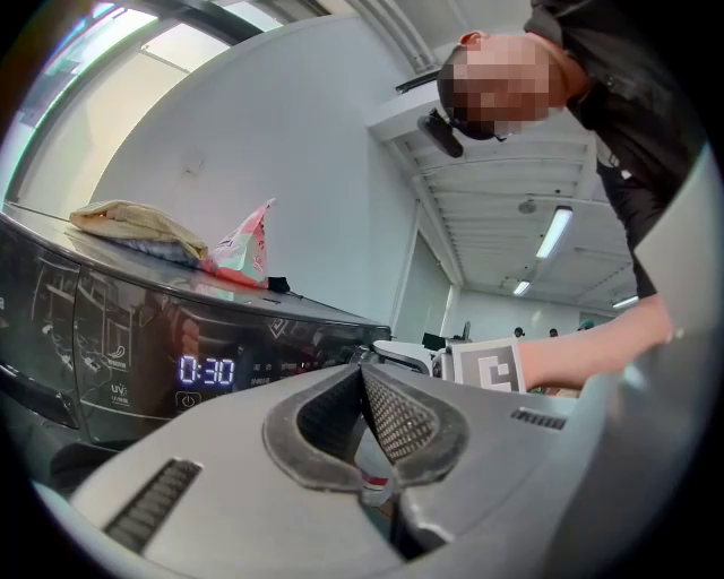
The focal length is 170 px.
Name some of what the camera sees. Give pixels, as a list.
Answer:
- time display (206, 370)

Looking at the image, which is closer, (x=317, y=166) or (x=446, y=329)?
(x=317, y=166)

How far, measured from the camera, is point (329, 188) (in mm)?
1055

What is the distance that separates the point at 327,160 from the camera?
1.00 m

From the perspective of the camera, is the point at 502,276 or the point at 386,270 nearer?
the point at 386,270

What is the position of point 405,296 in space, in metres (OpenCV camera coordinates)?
(0.653, 0.155, 2.443)

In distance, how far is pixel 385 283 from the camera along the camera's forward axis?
174.1 centimetres

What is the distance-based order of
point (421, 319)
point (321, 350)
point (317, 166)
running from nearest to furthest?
point (321, 350) → point (317, 166) → point (421, 319)

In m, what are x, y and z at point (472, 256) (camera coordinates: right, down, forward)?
(2.533, -0.688, 3.449)

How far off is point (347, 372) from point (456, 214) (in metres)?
3.05

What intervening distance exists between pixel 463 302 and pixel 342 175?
4.70 metres

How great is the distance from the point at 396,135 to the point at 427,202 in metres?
1.10

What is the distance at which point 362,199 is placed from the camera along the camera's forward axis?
51.90 inches

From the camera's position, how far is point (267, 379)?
0.13 meters

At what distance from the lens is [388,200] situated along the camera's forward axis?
63.26 inches

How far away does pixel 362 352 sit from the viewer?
0.733ft

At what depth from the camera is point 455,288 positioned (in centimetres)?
453.7

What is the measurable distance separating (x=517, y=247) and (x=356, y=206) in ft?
10.52
